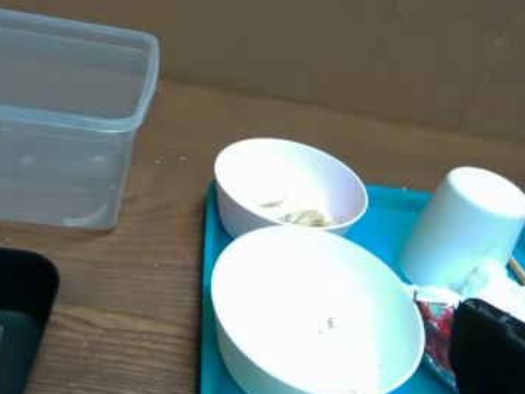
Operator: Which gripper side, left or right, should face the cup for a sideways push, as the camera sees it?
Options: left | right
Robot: right
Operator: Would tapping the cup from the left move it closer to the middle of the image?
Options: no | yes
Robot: no
